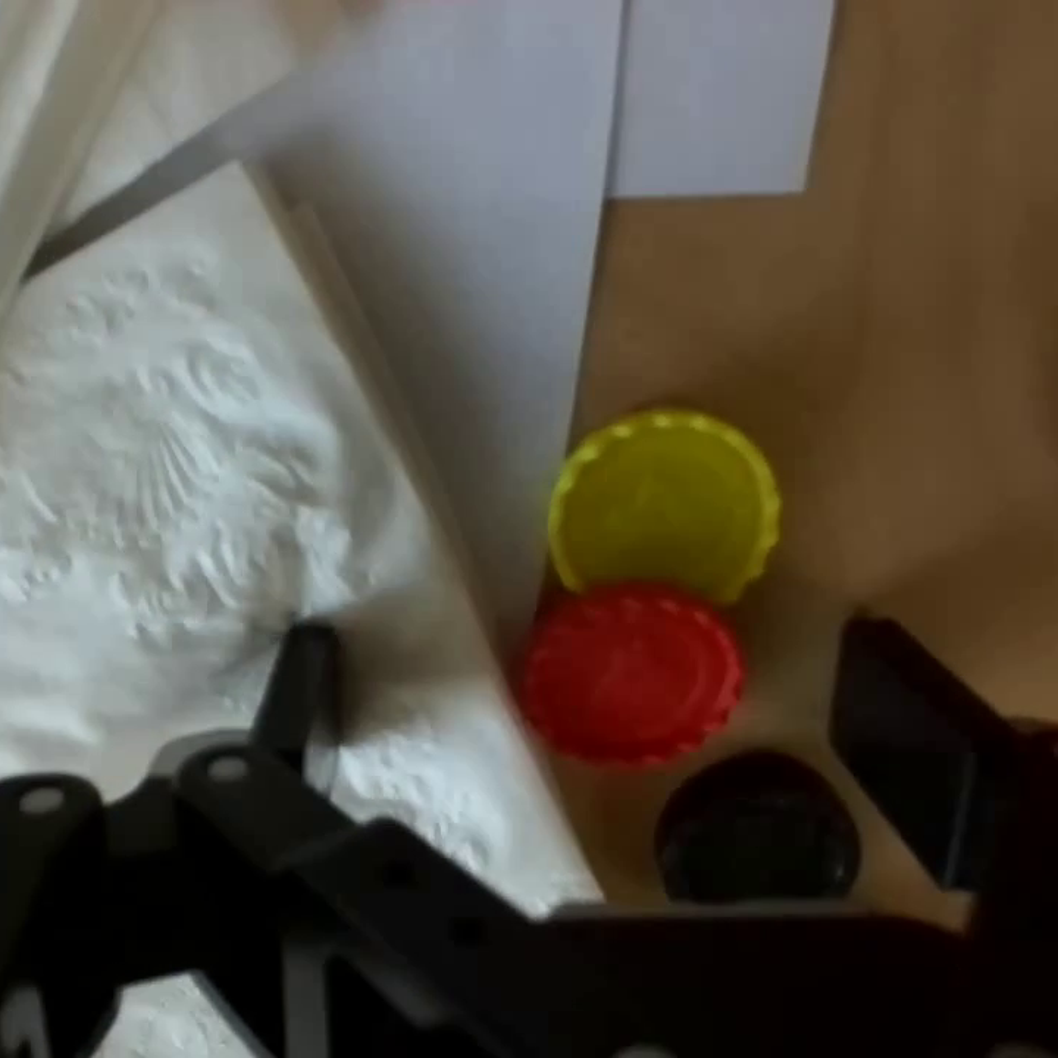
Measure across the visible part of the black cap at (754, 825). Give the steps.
True size ≈ 3.0 cm
Edges: (655, 829), (855, 821)
Size in the image = sqrt((855 - 655)^2 + (829 - 821)^2) = 200 px
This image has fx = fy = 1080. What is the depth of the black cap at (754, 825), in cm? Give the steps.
Distance from the camera = focal length * true size / size in the image = 1080 * 3.0 / 200 = 16.2 cm
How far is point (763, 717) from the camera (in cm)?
16.5
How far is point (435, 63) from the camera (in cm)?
12.9
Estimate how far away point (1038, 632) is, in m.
0.16
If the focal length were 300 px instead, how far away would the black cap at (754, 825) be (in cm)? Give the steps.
Distance from the camera = focal length * true size / size in the image = 300 * 3.0 / 200 = 4.5 cm
